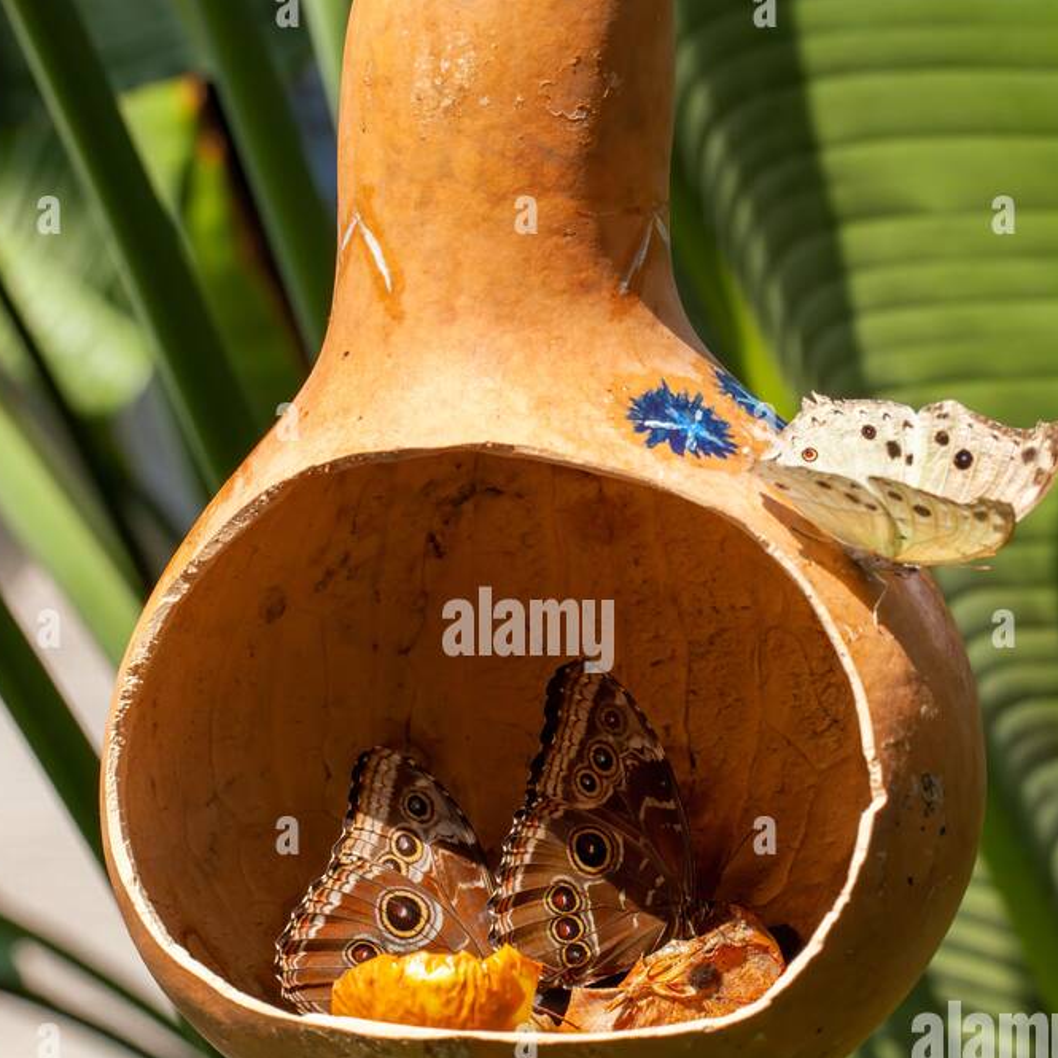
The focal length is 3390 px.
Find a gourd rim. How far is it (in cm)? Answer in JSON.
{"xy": [411, 1031], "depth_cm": 62.7}
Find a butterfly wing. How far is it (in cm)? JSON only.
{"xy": [592, 840], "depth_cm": 75.2}
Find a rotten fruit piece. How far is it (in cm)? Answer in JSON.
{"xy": [439, 990], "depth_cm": 65.7}
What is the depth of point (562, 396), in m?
0.656
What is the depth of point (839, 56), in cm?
83.4
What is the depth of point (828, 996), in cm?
64.0
